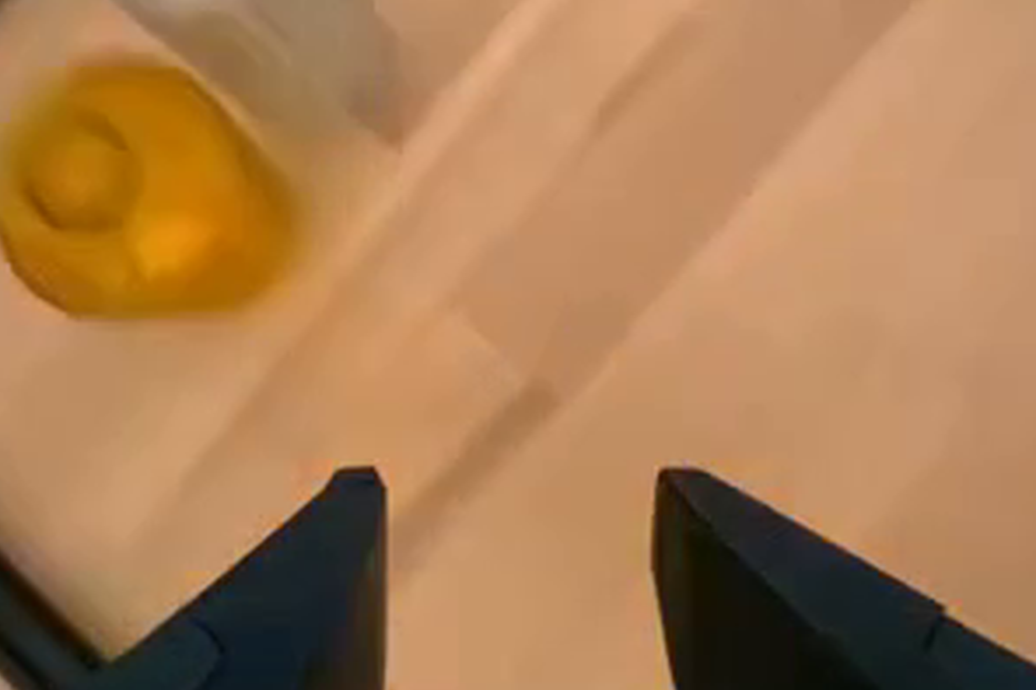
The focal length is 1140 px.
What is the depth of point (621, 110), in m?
0.36
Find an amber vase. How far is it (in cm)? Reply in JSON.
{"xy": [141, 194], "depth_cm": 28.7}
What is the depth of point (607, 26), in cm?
36.3
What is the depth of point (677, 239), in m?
0.35
